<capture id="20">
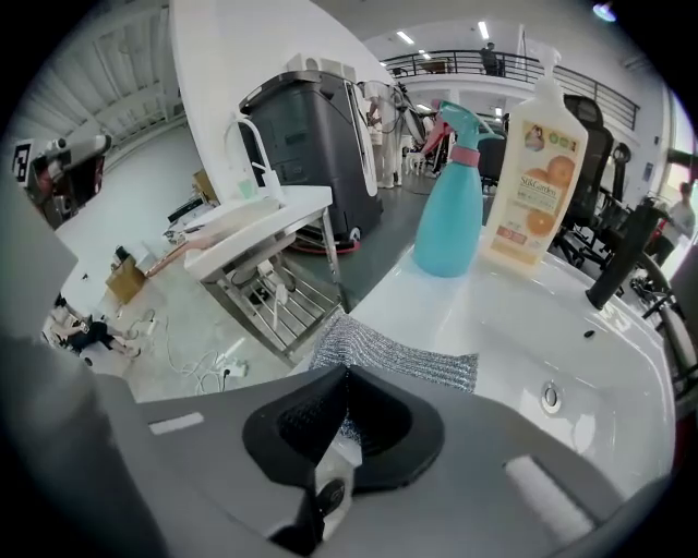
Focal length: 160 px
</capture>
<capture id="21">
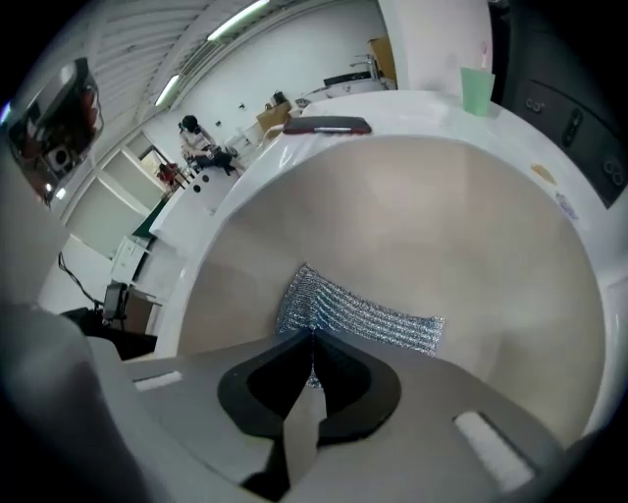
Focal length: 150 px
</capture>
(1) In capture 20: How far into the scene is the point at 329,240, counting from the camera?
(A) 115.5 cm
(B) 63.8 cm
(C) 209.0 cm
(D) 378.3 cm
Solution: B
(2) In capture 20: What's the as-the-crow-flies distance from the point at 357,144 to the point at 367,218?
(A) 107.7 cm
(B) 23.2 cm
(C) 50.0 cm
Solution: C
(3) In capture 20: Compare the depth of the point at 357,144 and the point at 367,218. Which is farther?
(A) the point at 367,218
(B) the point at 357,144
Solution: A
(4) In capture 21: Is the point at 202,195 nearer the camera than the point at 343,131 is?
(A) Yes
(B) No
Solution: B
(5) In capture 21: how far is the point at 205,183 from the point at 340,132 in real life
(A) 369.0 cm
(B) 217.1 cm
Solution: B
